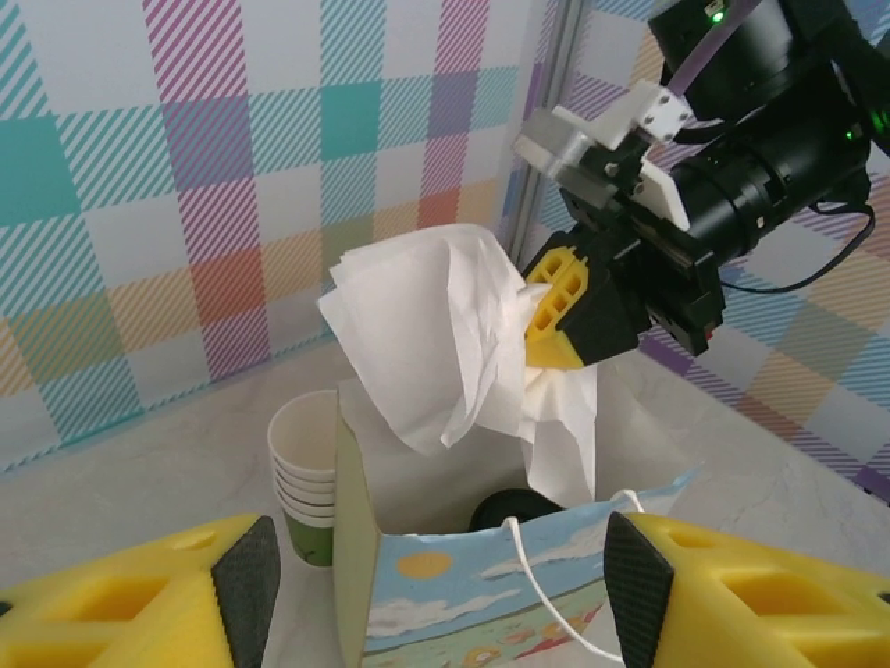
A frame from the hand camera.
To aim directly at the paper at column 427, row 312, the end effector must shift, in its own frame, down.
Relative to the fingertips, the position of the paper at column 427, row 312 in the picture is higher.
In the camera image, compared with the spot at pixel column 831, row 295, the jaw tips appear lower.
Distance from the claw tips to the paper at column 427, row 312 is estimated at 0.200 m.
